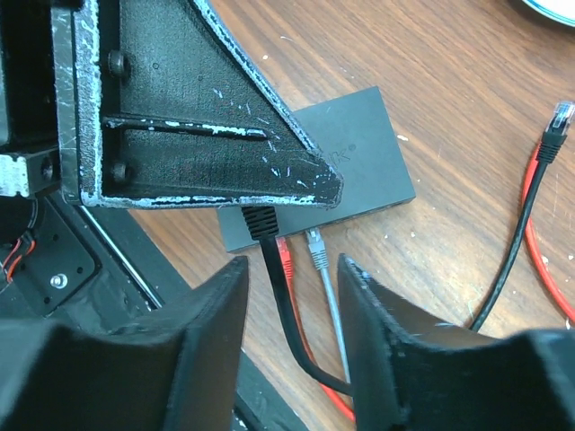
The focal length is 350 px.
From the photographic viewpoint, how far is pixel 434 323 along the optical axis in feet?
0.29

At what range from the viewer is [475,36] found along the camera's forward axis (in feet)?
1.03

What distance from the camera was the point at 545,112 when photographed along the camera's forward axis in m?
0.30

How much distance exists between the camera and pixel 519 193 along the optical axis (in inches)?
11.50

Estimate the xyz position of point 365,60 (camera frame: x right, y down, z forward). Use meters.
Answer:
(0.065, -0.148, 0.323)

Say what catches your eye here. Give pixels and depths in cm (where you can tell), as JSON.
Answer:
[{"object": "grey plug", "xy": [314, 242], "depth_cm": 28.9}, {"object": "black plug", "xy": [260, 221], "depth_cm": 13.1}, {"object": "red plug", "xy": [285, 260]}, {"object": "switch", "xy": [359, 171], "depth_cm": 28.4}, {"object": "desk", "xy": [449, 81], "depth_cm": 31.2}]

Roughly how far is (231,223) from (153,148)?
0.19m

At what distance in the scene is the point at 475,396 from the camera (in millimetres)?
41

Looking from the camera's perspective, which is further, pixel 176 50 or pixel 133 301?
pixel 133 301

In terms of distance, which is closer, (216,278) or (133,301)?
(216,278)

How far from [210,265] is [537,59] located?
34.0 cm

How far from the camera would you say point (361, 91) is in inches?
11.53

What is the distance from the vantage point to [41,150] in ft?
0.27

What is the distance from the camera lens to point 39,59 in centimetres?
8.6

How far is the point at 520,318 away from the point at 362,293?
243mm

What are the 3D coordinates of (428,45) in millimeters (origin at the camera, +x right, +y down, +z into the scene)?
(121, -160, 319)

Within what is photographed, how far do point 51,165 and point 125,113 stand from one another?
0.077ft

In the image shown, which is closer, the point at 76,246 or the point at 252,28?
the point at 76,246
